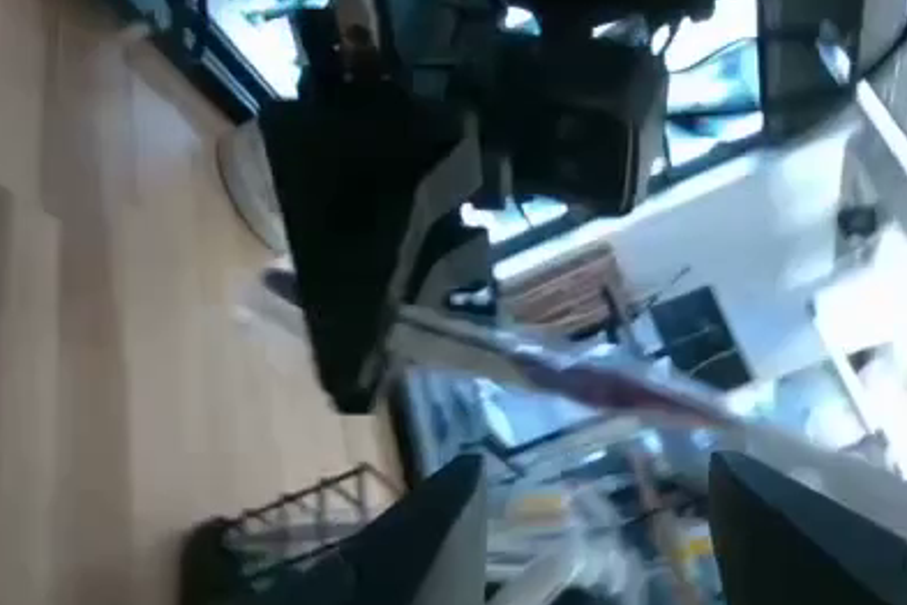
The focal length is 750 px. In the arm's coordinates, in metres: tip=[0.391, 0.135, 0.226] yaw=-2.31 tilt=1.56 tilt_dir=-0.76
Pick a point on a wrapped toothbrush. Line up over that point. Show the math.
Wrapped toothbrush: at (571, 375)
Spot straight below the gripper: left of the image
Error right in the image ~ 0.013 m
Error up in the image ~ 0.073 m
Image right, in the arm's axes = (cos(yaw), sin(yaw)) = (cos(-2.31), sin(-2.31)) = (-0.674, -0.739)
Image up, in the arm's axes = (-sin(yaw), cos(yaw)) = (0.739, -0.674)
Move = error right * image right + error up * image up = 0.013 * (-0.674, -0.739) + 0.073 * (0.739, -0.674) = (0.045, -0.059) m
Goal = tip + move = (0.391, 0.135) + (0.045, -0.059) = (0.436, 0.076) m
Distance to move = sqrt(0.045**2 + (-0.059)**2) = 0.074 m
Lined up before the move (within 0.02 m)? 0.074 >= 0.02, so no
